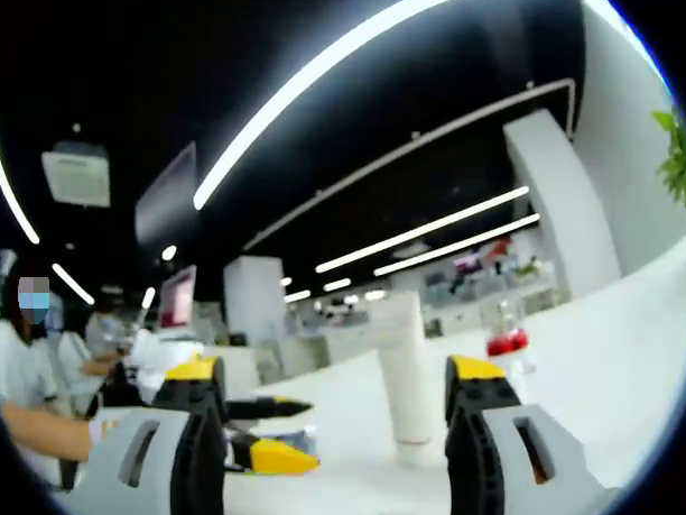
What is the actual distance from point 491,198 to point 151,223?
15.809 ft

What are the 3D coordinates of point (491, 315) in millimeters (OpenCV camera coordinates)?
(121, 47, 162)

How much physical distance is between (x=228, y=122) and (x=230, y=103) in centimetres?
23.0

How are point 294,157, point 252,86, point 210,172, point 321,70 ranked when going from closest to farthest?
point 321,70
point 252,86
point 210,172
point 294,157

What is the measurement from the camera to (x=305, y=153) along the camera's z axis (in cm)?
265.3

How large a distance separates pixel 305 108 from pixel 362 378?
2.38m

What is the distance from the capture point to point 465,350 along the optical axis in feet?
2.01

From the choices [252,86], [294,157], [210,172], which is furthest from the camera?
[294,157]

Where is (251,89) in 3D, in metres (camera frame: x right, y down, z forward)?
(-0.802, -1.501, 1.617)

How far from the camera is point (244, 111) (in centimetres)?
182.3

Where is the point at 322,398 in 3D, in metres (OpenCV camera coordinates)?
(-0.045, 0.320, 0.470)

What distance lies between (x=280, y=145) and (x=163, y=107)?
144.5cm

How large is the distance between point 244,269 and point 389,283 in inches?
117.53

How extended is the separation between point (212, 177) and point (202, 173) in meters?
0.35

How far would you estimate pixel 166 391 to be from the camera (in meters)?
0.06

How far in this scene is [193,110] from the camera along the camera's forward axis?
1.61 m

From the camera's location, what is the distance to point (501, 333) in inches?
5.86

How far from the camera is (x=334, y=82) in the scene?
5.897ft

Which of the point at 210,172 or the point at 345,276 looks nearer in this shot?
the point at 210,172

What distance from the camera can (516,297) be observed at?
149 mm

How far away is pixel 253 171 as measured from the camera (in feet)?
9.15

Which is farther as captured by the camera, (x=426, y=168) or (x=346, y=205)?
(x=346, y=205)

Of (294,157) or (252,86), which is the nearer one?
(252,86)
